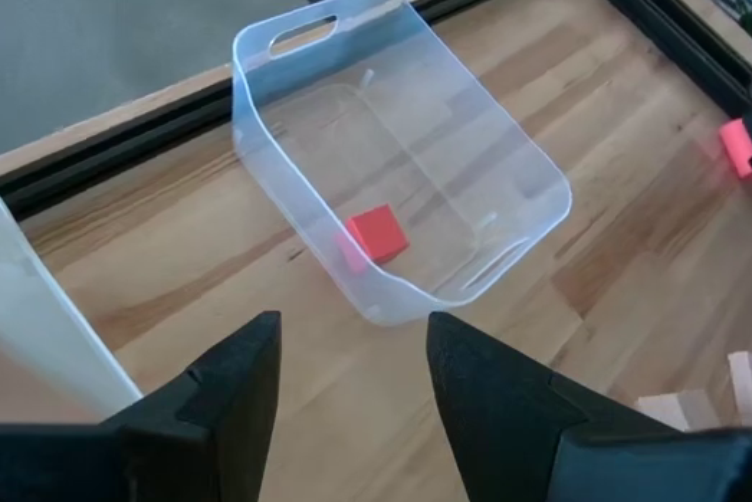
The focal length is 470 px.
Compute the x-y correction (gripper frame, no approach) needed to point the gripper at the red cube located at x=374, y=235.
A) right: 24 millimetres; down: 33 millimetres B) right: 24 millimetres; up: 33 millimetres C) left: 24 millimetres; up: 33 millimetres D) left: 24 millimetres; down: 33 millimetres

A

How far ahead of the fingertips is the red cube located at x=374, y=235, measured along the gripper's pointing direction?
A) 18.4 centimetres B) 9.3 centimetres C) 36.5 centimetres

A

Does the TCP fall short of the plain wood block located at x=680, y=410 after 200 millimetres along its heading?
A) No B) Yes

A

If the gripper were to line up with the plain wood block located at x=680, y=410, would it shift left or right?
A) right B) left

A

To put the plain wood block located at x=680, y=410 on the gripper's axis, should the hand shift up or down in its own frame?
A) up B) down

B

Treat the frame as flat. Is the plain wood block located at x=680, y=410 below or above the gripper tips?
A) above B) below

B

